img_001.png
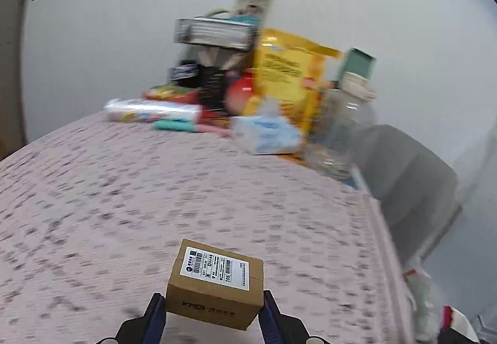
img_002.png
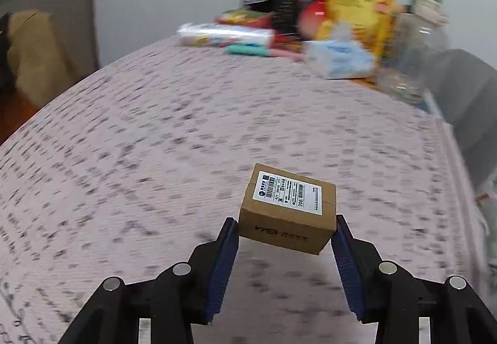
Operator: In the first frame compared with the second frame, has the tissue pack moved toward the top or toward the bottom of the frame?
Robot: Toward the bottom.
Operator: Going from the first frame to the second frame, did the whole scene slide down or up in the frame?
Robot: Up.
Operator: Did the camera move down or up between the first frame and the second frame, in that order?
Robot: Down.
